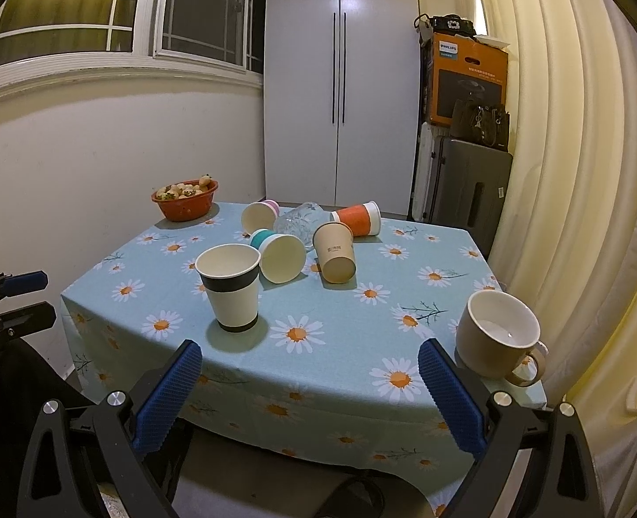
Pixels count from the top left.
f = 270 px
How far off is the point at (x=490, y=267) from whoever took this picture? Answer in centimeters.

118.5 cm, roughly.

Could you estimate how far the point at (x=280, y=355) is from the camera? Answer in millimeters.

That's 287 mm.

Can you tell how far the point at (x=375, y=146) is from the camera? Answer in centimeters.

Estimated at 158.4 cm.

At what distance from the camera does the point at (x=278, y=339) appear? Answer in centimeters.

The point at (x=278, y=339) sits about 30.8 cm away.

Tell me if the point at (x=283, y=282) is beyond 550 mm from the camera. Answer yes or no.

No

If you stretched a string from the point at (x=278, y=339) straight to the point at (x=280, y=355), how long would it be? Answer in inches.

That's roughly 1.0 in.

